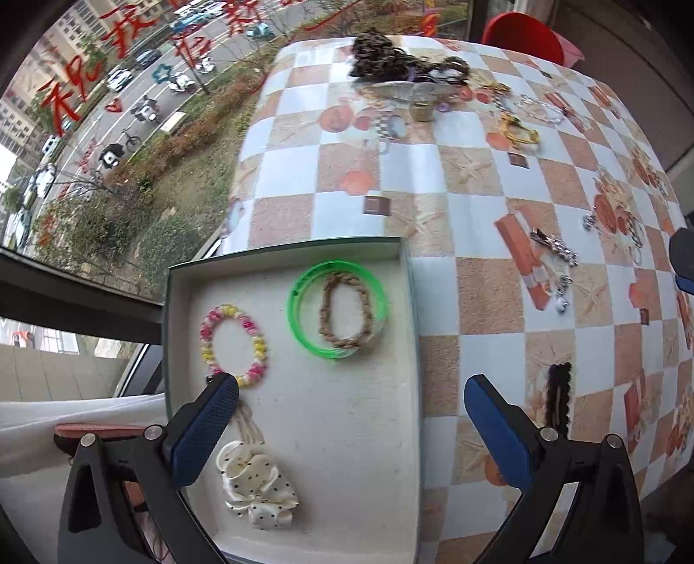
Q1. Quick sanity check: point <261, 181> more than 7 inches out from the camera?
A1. yes

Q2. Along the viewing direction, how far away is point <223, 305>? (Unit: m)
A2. Roughly 0.224 meters.

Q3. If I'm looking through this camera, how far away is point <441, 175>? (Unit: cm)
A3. It's roughly 24.4 centimeters from the lens.

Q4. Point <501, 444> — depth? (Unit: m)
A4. 0.065 meters.

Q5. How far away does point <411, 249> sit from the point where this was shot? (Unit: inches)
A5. About 9.0 inches from the camera.

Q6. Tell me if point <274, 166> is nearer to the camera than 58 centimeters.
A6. yes

